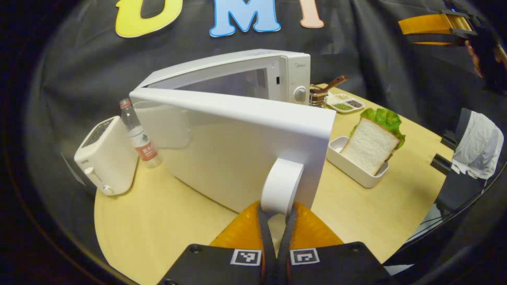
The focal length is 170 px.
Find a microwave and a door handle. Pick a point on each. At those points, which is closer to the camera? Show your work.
Microwave: at (255, 76), depth ~ 46.7 cm
Door handle: at (281, 186), depth ~ 11.3 cm
Comparison: 11.3 < 46.7
Answer: door handle
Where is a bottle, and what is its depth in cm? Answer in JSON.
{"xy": [139, 134], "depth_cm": 35.4}
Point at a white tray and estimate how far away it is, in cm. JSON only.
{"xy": [347, 168], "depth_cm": 36.7}
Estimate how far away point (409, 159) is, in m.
0.38
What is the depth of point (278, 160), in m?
0.13
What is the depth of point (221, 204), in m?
0.32
